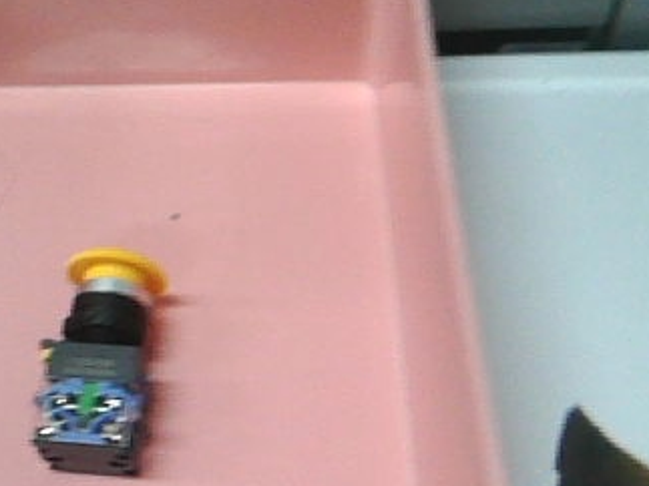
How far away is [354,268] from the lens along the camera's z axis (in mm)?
402

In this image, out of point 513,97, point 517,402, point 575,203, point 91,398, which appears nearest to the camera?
point 91,398

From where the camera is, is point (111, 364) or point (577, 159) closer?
point (111, 364)

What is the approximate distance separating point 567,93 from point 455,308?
214 millimetres

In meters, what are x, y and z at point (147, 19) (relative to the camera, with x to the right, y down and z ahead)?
(-0.076, -0.097, 0.422)

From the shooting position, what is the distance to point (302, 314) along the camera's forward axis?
38.9 cm

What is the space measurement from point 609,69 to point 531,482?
0.684 ft

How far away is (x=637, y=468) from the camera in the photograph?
0.352 feet

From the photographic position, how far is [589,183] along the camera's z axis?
434mm

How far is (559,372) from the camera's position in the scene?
0.381 metres

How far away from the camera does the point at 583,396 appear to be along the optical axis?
0.376 metres

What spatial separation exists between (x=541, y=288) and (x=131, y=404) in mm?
171

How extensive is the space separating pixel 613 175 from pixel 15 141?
0.260 meters

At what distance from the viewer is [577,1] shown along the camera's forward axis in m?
0.467

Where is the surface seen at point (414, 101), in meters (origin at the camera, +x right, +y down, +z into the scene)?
(0.031, -0.049, 0.348)

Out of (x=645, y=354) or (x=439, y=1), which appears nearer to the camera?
(x=645, y=354)

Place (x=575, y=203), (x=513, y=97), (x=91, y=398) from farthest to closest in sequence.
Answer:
(x=513, y=97) > (x=575, y=203) > (x=91, y=398)

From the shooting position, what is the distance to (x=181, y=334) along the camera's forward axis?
38.2cm

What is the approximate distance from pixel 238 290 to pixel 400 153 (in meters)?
0.083

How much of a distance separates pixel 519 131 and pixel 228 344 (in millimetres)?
166

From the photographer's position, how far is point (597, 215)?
1.391 ft

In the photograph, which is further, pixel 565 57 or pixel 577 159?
pixel 565 57

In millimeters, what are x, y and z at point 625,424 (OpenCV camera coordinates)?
(107, 65, 371)
